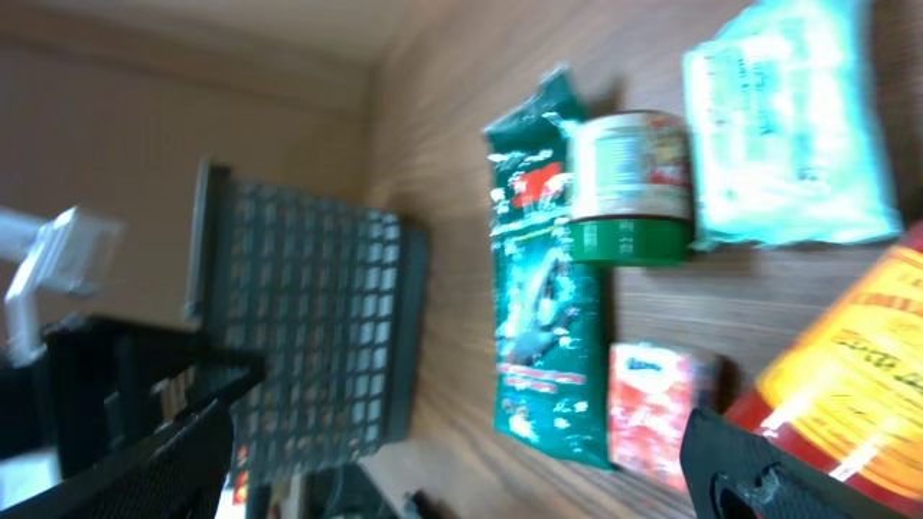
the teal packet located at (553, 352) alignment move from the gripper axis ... right: 0.071 m, down: 0.139 m
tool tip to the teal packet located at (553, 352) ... 0.269 m
